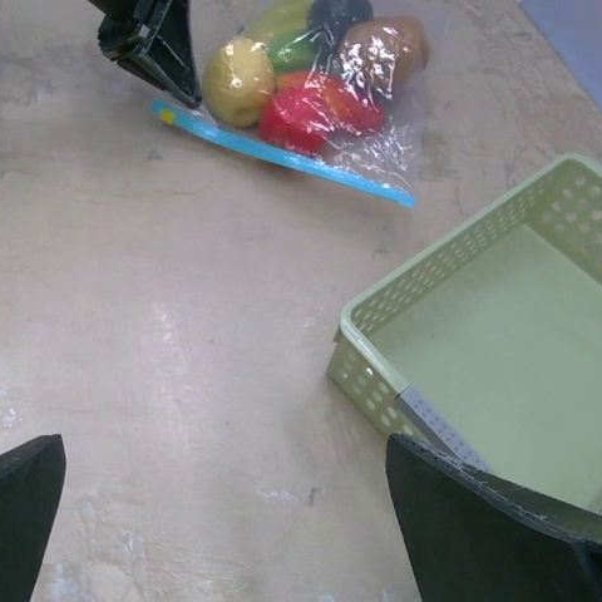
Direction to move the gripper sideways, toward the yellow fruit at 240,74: right.
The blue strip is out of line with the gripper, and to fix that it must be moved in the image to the left.
